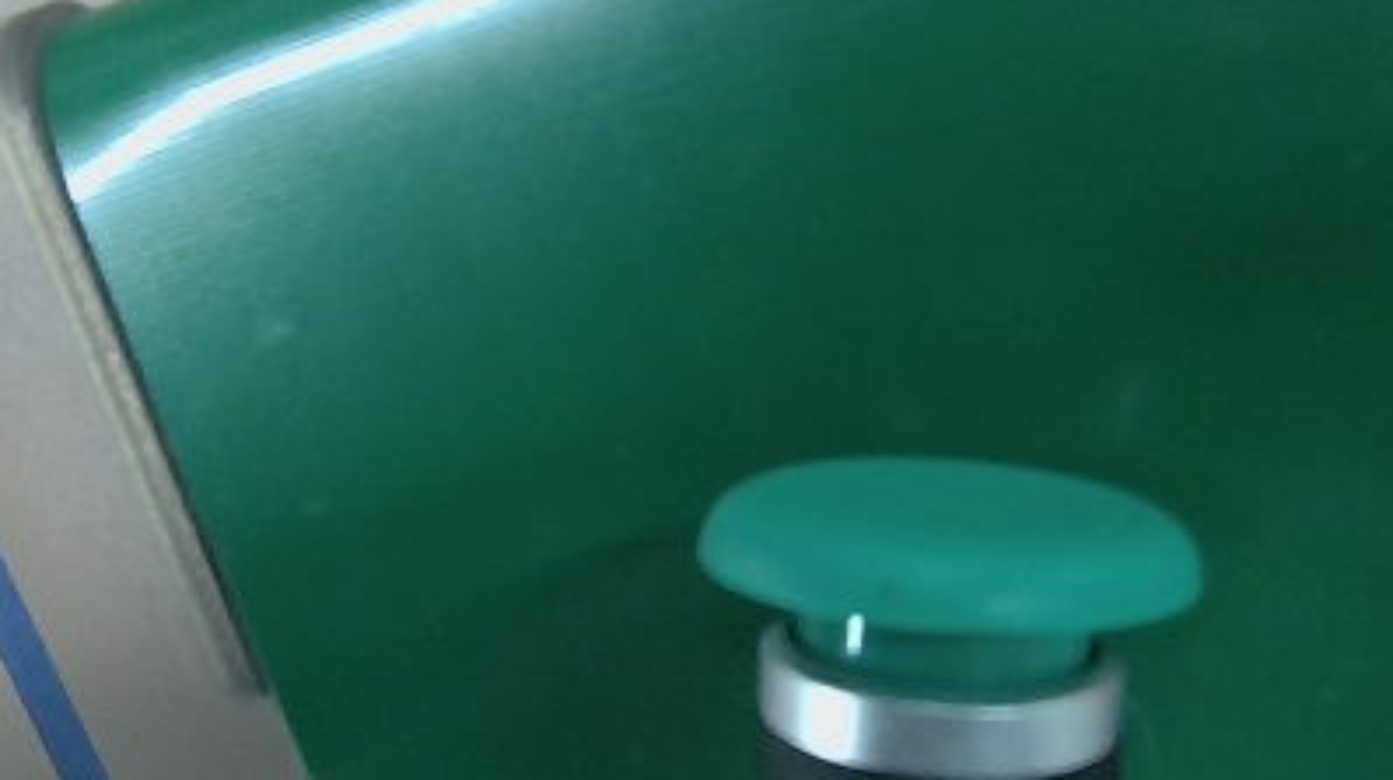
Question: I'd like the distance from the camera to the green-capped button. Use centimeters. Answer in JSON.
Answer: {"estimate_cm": 13.1}

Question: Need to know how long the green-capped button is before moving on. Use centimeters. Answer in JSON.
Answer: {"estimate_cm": 4.2}

